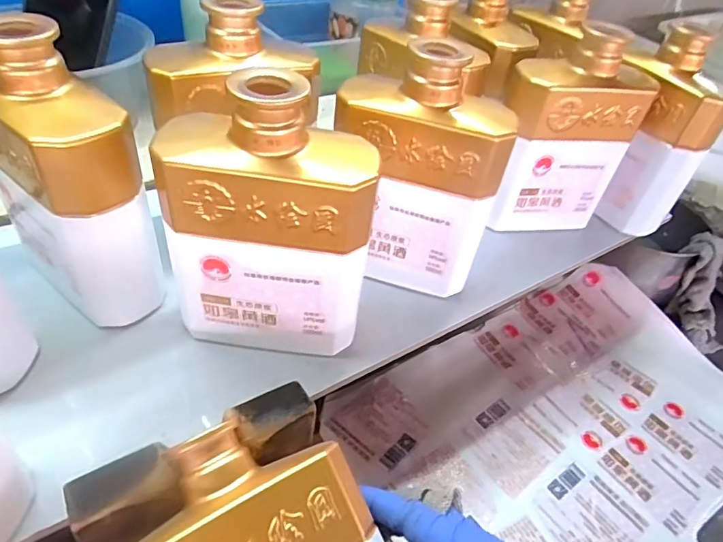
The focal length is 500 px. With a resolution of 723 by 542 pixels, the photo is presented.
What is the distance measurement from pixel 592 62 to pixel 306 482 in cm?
35.2

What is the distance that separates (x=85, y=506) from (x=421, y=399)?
290 millimetres

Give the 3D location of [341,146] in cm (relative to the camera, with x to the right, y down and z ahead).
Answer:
(-1.0, -6.5, 26.1)

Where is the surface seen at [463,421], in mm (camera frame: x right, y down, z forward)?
(90, 132, 439)

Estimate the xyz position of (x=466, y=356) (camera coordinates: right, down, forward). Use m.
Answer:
(0.103, 0.084, 0.492)

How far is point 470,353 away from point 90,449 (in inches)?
13.47

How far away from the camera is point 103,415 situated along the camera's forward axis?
284mm

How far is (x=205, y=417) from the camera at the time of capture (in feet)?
0.936

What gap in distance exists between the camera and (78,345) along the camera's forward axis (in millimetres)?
312

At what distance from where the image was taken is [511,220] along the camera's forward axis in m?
0.440

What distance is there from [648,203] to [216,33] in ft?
1.253

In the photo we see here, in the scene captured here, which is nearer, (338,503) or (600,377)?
(338,503)

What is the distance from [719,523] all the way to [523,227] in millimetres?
278

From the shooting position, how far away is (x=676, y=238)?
1.990 ft

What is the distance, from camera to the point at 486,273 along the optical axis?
46.2 centimetres

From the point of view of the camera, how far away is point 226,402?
0.964ft

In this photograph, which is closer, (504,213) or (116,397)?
(116,397)

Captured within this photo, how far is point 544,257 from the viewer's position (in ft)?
1.575

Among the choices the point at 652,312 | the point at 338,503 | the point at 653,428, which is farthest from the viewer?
the point at 652,312

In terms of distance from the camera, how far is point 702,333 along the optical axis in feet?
1.767

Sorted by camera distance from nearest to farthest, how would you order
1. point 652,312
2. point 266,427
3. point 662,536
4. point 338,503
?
point 338,503 < point 266,427 < point 662,536 < point 652,312

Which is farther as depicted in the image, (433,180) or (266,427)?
(433,180)

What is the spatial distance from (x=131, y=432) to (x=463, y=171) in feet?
0.803
